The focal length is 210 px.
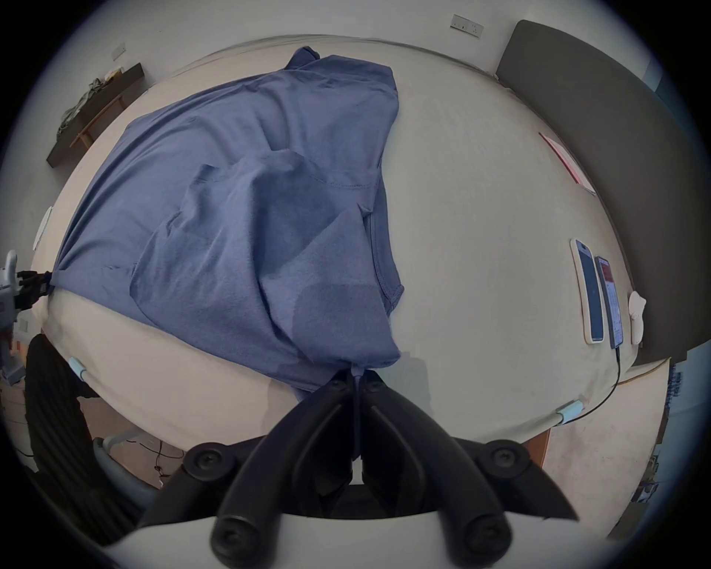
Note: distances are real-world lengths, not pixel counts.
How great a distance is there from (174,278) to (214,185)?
9.7 cm

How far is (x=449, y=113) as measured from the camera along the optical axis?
0.870ft

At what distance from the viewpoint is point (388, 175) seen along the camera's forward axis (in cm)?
19.4

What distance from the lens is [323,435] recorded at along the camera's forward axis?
6.4cm

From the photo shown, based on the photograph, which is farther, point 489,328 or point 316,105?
point 316,105

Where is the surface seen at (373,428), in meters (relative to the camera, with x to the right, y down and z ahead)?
(0.008, 0.060, 0.076)

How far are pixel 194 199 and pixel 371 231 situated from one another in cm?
17.3

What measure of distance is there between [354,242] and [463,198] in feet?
0.456

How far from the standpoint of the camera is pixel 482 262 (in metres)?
0.175

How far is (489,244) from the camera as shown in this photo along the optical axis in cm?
18.2

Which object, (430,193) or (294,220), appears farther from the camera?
(430,193)

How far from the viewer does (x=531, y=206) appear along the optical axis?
0.696 ft

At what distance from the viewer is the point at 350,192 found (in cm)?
17.4

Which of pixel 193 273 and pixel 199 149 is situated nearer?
pixel 193 273

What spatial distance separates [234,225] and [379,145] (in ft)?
0.566

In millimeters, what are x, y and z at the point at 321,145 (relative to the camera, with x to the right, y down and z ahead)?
(-35, -147, 190)

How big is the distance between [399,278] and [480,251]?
0.091 metres

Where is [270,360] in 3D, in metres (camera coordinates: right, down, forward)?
(-0.058, 0.052, 0.133)

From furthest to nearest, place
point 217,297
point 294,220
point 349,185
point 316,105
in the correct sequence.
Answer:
point 316,105 > point 349,185 > point 294,220 > point 217,297

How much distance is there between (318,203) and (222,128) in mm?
206

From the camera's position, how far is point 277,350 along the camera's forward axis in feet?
0.436

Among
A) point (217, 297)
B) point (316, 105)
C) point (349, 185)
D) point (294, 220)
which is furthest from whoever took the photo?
point (316, 105)

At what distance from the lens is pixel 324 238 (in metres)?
0.149
